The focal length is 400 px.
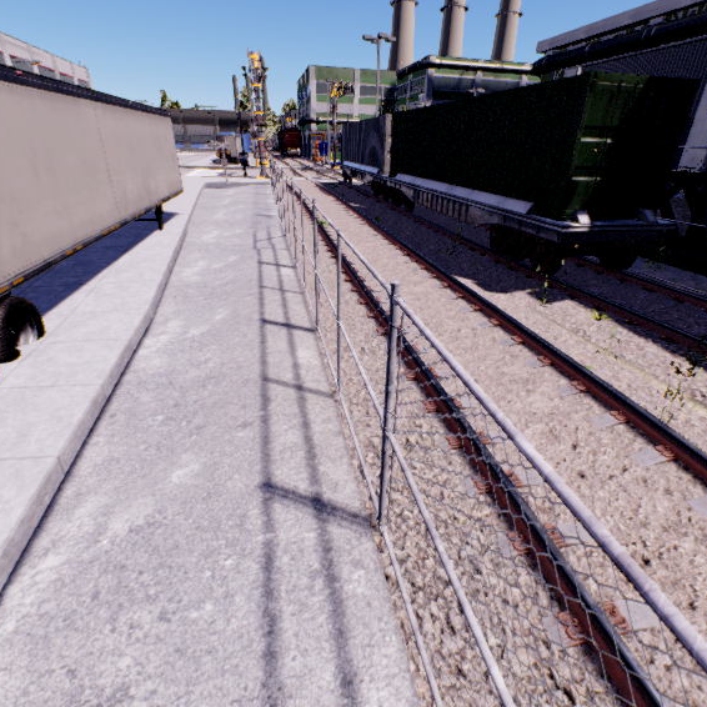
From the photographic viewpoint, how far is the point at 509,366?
572cm

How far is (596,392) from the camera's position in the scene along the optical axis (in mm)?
4993

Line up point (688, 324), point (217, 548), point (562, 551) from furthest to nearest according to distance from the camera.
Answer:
point (688, 324), point (217, 548), point (562, 551)

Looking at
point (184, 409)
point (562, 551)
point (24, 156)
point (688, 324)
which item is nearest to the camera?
point (562, 551)

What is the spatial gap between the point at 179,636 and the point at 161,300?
311 inches

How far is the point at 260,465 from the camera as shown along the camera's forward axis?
13.7ft

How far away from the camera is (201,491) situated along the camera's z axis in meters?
3.88

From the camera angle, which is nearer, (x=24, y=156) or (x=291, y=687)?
(x=291, y=687)

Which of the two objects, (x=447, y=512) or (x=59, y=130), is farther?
(x=59, y=130)

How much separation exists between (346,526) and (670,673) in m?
2.31

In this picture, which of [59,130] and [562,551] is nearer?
[562,551]

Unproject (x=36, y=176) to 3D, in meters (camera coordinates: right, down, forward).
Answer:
(-5.09, -2.85, 6.56)

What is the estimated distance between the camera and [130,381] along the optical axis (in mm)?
6183

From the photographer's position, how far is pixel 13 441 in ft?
14.0

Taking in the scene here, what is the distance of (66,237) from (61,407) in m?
4.14

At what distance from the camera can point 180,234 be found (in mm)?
13474

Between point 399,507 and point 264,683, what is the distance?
5.18 feet

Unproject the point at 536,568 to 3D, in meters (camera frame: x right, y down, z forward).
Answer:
(1.37, 1.61, 2.97)

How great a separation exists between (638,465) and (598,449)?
0.37m

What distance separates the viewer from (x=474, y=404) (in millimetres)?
4871

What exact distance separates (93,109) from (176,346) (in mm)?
5912

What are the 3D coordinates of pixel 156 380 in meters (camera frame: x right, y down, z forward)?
(-3.00, 0.40, 6.22)

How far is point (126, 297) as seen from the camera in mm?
8051
